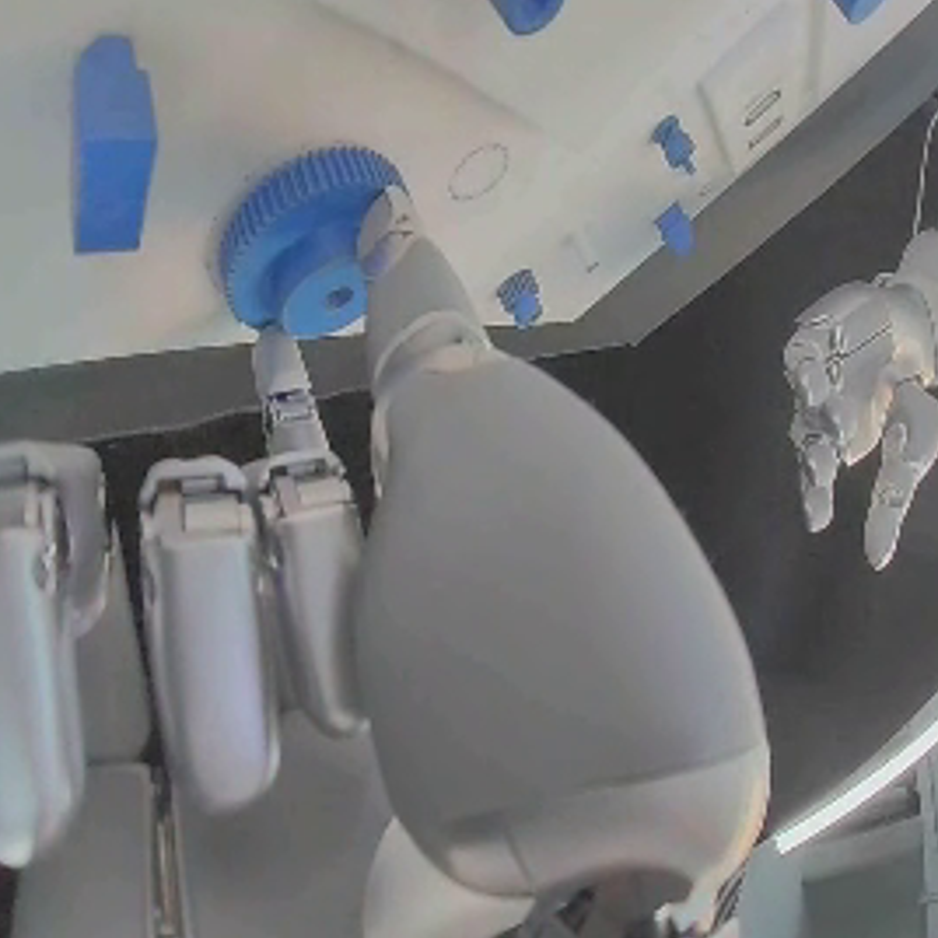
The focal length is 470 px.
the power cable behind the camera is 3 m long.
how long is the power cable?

3 m

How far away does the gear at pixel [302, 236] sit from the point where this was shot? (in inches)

Roughly 4.6 in.

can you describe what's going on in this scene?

a grey robot hand is reaching for a part on a pale work surface, with its thumb and a finger touching it. several other parts are scattered around on the surface. another robot hand hangs over a dark area off to the right.

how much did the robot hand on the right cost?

i can't tell its price from the photo.

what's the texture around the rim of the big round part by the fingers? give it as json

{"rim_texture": "ridged with evenly spaced teeth"}

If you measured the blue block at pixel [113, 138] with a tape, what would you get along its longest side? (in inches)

Roughly 1.2 in.

